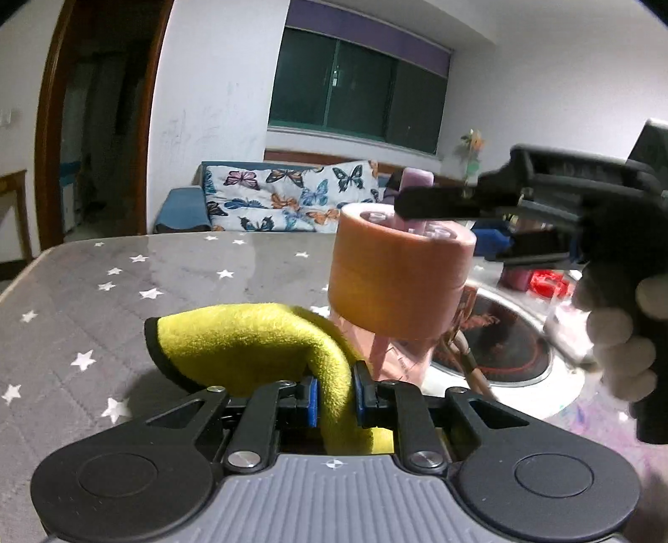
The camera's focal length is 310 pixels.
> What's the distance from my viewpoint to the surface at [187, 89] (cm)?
About 161.3 centimeters.
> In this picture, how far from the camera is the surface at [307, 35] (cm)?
About 235.6 centimeters.
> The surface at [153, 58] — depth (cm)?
About 139.3 centimeters.
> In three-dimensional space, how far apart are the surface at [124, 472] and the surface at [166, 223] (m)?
About 1.276 meters.
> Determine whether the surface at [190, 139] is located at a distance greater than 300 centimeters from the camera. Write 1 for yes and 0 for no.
0
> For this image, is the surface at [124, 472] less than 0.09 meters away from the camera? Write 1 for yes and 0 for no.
1
